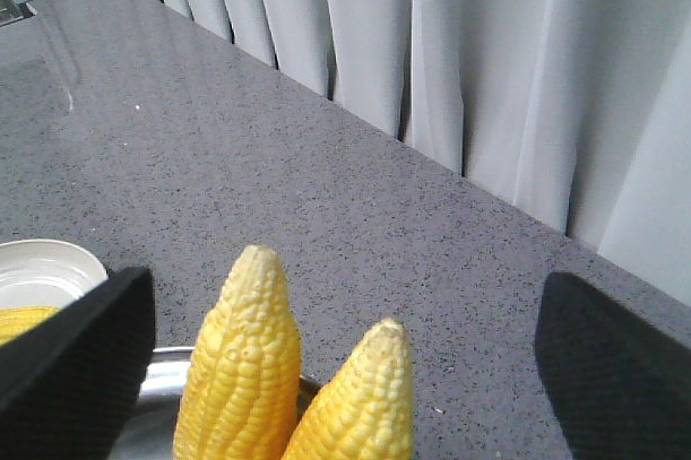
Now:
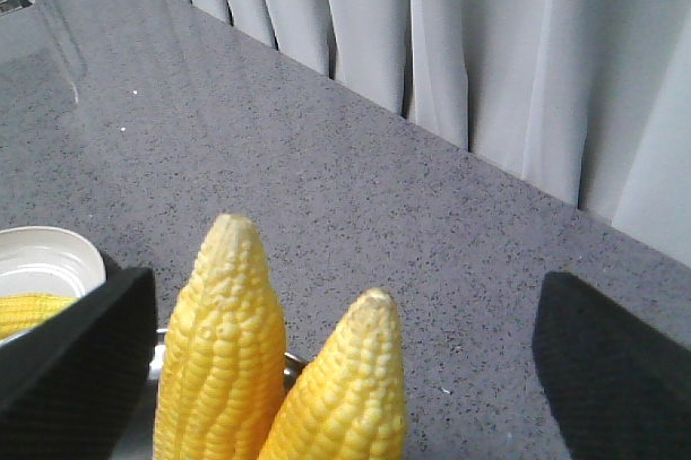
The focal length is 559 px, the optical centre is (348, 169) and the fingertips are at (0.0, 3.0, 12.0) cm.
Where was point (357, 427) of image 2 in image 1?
[370, 445]
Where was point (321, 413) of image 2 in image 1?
[339, 431]
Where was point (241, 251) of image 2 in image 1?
[266, 280]
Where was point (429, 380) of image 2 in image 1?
[422, 399]
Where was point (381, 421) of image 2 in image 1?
[392, 439]
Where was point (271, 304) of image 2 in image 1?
[291, 329]
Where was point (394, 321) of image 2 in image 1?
[405, 349]
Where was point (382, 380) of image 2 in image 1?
[394, 403]
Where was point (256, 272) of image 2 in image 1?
[278, 300]
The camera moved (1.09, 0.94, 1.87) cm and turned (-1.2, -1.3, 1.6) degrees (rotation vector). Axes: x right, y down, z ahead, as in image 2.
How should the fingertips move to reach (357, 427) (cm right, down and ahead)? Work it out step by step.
Match in image 1: (370, 445)
Lens distortion: small
With the camera's turn undone = (370, 445) rotated by (1.2, 1.3, -1.6) degrees = (390, 430)
Shift in x = 390 − 357 = 33 px
Pixels from centre = 390 − 348 = 42 px
Depth = (focal length × move right − pixels from centre × move ahead) ÷ shift = (559 × 1.09 − 42 × 1.87) ÷ 33 = (609.31 − 78.54) ÷ 33 = 530.77 ÷ 33 = 16.1 cm
Right of the camera = (x − centre x) × depth ÷ focal length = (357 − 348) × 16.1 ÷ 559 = 0.3 cm
Down from the camera = (y − centre y) × depth ÷ focal length = (427 − 169) × 16.1 ÷ 559 = 7.4 cm
Offset = (right, down, depth) − fingertips = (0.3, 7.4, 16.1) − (0.0, 3.0, 12.0) = (0.3, 4.4, 4.1) cm
Between the fingers? no
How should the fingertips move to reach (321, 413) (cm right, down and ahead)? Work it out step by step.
Match in image 1: (339, 431)
Lens distortion: small
With the camera's turn undone = (339, 431) rotated by (1.2, 1.3, -1.6) degrees = (359, 417)
Shift in x = 359 − 321 = 38 px
Pixels from centre = 359 − 348 = 11 px
Depth = (focal length × move right − pixels from centre × move ahead) ÷ shift = (559 × 1.09 − 11 × 1.87) ÷ 38 = (609.31 − 20.57) ÷ 38 = 588.74 ÷ 38 = 15.5 cm
Right of the camera = (x − centre x) × depth ÷ focal length = (321 − 348) × 15.5 ÷ 559 = -0.7 cm
Down from the camera = (y − centre y) × depth ÷ focal length = (413 − 169) × 15.5 ÷ 559 = 6.8 cm
Offset = (right, down, depth) − fingertips = (-0.7, 6.8, 15.5) − (0.0, 3.0, 12.0) = (-0.7, 3.8, 3.5) cm
Between the fingers? no
